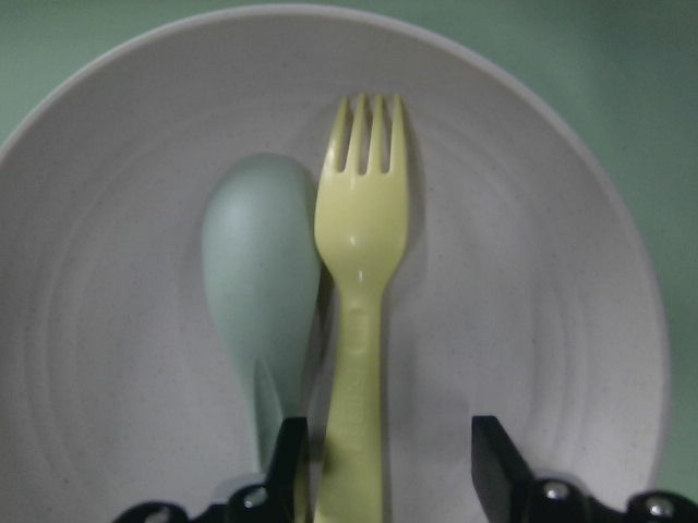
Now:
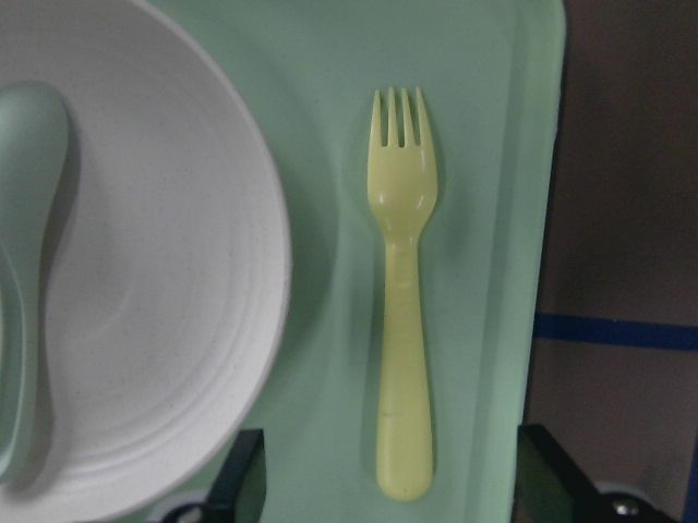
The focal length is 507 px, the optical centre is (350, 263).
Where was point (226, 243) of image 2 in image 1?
[528, 332]
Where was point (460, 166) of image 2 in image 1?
out of view
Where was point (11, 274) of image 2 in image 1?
[273, 395]
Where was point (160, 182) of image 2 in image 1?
[437, 263]
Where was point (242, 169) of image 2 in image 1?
[563, 242]
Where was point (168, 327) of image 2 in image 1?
[454, 439]
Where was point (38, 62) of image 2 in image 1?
[281, 131]
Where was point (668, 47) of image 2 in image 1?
out of view
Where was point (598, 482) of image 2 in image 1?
on the gripper
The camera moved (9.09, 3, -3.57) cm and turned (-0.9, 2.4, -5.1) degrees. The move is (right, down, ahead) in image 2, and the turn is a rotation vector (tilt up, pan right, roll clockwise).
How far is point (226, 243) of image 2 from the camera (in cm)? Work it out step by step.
Same point in image 1: (528, 332)
Lens distortion: small
Without the rotation = (528, 332) rotated by (0.9, -2.4, 5.1) degrees = (498, 337)
Parallax in x = 498 - 226 = 272 px
Pixels from centre = 498 - 350 = 148 px
Depth = (focal length · move right - pixels from centre · move ahead) / parallax = (507 · 9.09 - 148 · (-3.57)) / 272 = (4608.63 - (-528.36)) / 272 = 5136.99 / 272 = 18.9 cm
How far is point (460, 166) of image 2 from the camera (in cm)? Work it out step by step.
Same point in image 1: out of view, so can't triangulate
Depth by eye ≈ 19.1 cm
